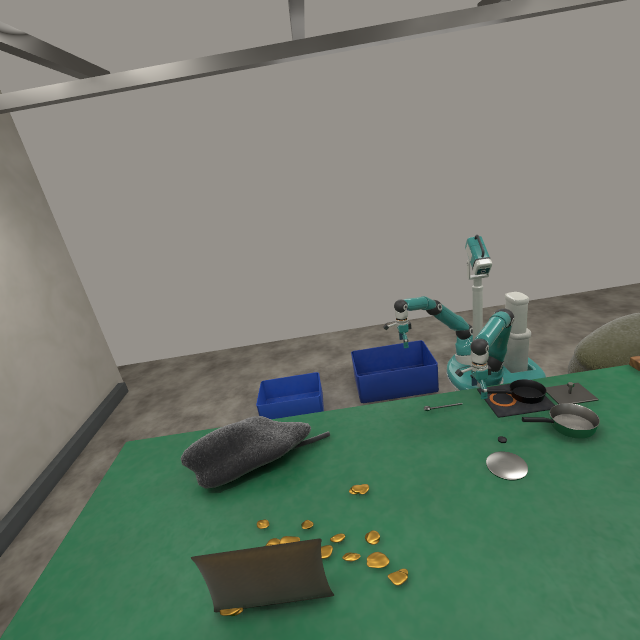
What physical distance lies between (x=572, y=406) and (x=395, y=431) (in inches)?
31.28

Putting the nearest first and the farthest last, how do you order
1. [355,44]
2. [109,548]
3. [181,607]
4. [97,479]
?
[181,607] < [109,548] < [355,44] < [97,479]

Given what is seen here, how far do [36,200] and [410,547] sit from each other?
13.098 feet

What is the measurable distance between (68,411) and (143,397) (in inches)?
30.02

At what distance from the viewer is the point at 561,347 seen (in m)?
3.654

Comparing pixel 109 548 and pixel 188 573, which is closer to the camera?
pixel 188 573

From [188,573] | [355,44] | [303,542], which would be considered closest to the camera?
[303,542]

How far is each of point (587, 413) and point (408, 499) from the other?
2.973 feet

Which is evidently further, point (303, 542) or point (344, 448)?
point (344, 448)

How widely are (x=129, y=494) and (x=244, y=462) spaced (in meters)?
0.569

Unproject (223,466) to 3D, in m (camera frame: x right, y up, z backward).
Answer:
(-0.411, -0.624, -1.617)

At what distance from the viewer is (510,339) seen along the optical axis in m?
2.180

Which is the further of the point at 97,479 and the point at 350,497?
the point at 97,479

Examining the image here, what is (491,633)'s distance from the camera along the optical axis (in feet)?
3.352

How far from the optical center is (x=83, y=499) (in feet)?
9.220

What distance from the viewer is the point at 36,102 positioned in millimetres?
2331

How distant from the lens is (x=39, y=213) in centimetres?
340.9

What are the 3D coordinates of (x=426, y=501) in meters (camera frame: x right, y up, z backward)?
(0.400, -0.682, -1.427)

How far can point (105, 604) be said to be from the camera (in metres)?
1.262

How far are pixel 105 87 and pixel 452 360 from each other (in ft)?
8.969

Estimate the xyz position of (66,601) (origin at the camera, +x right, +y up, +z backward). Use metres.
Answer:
(-0.863, -0.958, -1.293)

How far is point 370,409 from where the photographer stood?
1988 millimetres

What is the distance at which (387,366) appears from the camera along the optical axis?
3740mm
